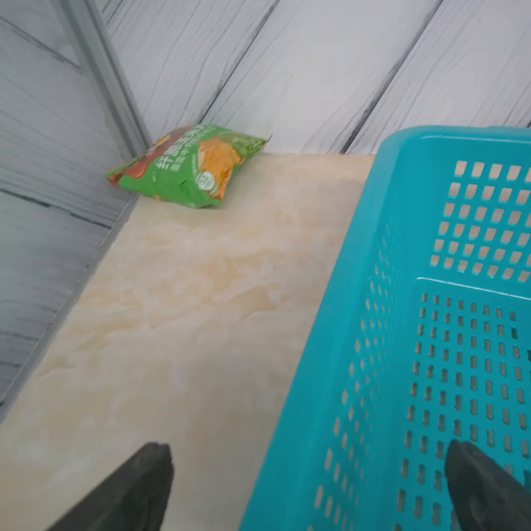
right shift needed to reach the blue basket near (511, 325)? yes
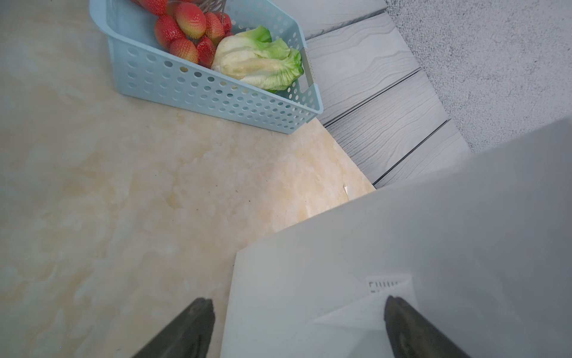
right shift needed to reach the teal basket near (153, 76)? no
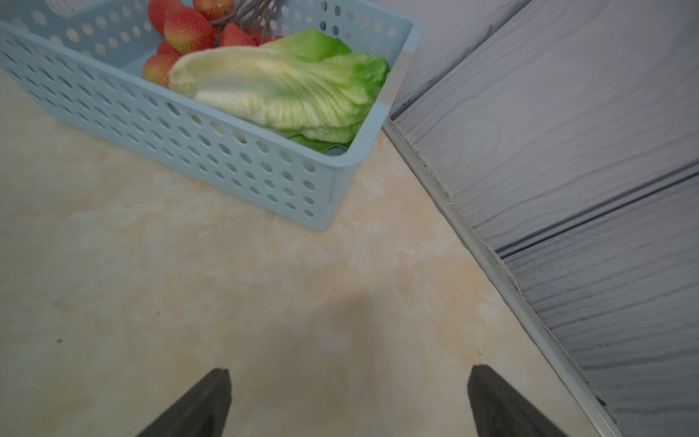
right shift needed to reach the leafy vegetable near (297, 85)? no
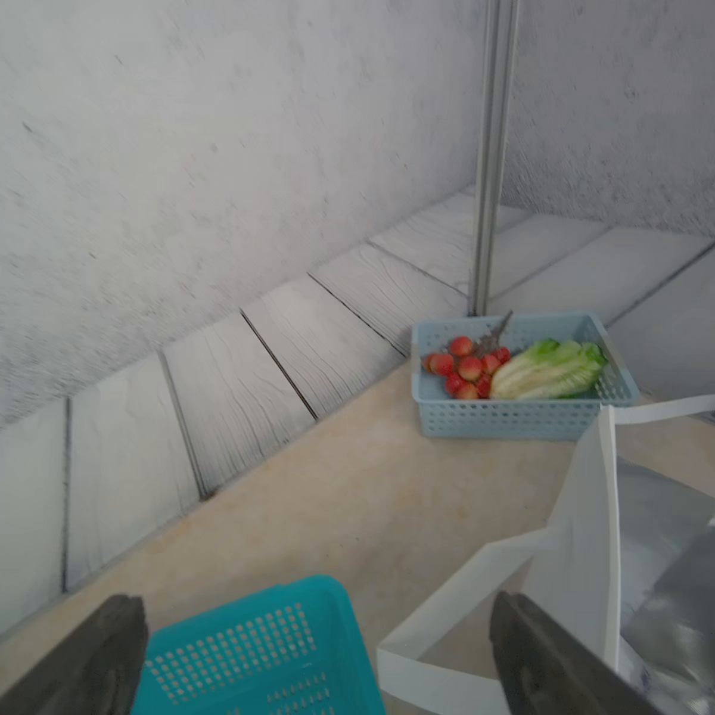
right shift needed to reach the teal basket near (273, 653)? no
